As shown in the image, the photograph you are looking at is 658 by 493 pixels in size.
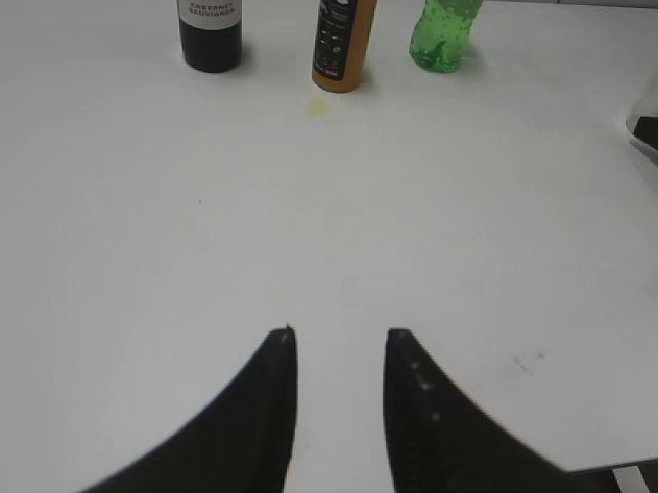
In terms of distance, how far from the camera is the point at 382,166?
1.533 feet

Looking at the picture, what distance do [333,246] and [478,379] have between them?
0.145 metres

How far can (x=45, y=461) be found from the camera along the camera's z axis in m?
0.299

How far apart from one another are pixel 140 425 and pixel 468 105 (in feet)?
1.389

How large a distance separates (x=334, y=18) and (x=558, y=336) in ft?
1.064

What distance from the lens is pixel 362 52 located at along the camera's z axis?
1.616 ft

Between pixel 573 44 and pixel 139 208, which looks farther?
pixel 573 44

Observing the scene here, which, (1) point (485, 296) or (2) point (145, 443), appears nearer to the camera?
(2) point (145, 443)

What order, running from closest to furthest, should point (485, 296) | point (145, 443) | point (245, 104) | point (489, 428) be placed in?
1. point (489, 428)
2. point (145, 443)
3. point (485, 296)
4. point (245, 104)

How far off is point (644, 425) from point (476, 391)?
113mm

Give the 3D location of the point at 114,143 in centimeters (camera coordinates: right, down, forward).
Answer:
(-18.9, -9.1, 45.2)

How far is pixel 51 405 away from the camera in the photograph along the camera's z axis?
317 mm

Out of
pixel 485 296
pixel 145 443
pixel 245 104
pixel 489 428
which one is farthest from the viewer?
pixel 245 104

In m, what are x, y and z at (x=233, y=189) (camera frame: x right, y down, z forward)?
(-0.082, -0.049, 0.434)

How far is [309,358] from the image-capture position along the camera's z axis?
1.152 feet

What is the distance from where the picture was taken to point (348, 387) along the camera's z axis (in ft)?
1.123

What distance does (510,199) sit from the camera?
0.456 meters

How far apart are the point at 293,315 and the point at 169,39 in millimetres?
362

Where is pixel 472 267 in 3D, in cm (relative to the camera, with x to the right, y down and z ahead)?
(11.5, 1.7, 40.8)

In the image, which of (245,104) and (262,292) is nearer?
(262,292)

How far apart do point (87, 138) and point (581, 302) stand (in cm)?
43.4

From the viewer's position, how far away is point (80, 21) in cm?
55.7

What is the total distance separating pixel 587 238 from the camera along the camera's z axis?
1.431ft
